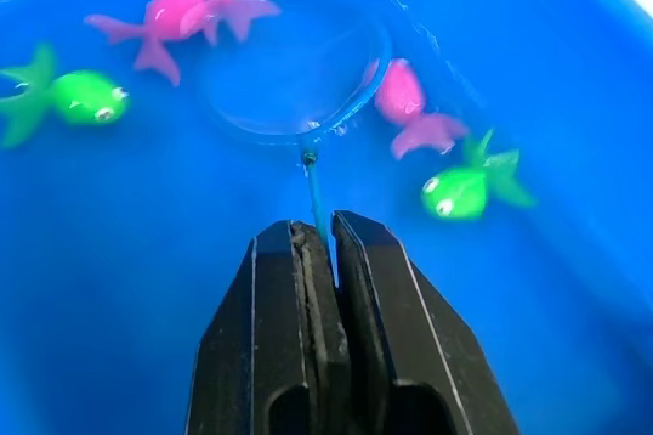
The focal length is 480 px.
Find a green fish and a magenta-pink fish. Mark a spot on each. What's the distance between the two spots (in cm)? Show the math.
Green fish: at (85, 99), depth ≈ 13.9 cm
Magenta-pink fish: at (401, 100), depth ≈ 15.3 cm
Difference across the image ≈ 9.6 cm
Depth difference = 15.3 - 13.9 = 1.4 cm
Straight-line distance = √(difference across the image² + depth difference²) = √(9.6² + 1.4²) = 9.7 cm
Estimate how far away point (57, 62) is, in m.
0.15
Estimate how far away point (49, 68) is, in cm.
15.1
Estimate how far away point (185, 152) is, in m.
0.15
